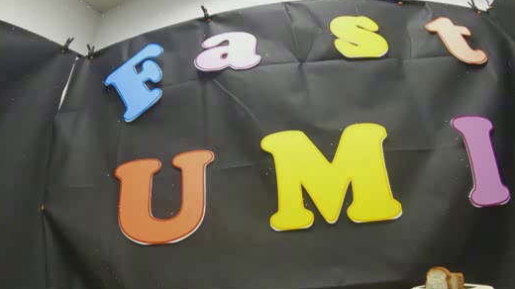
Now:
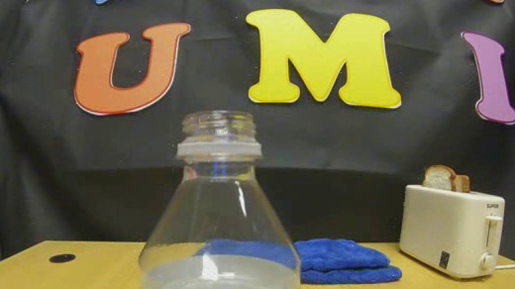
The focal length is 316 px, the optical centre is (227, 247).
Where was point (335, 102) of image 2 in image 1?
[344, 222]
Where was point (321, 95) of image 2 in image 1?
[332, 217]
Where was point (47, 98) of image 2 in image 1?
[93, 223]
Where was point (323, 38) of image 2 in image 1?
[329, 158]
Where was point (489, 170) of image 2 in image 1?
[489, 251]
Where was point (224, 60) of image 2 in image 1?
[246, 189]
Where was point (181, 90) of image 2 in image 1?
[212, 221]
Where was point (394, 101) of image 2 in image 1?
[396, 211]
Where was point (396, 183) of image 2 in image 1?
[403, 286]
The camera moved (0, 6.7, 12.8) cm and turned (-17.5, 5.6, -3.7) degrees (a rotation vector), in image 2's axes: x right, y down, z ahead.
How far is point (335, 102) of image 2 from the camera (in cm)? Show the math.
In image 1: (344, 222)
Lens distortion: too large to triangulate
Depth by eye ≈ 55.8 cm
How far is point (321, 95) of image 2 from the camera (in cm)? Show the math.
In image 1: (332, 217)
Lens distortion: too large to triangulate
Depth by eye ≈ 55.7 cm
